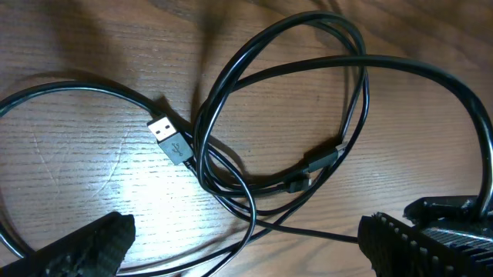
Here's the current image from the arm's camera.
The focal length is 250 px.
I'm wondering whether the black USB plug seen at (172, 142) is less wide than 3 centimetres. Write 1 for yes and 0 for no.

1

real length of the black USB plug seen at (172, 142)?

approximately 3.1 centimetres

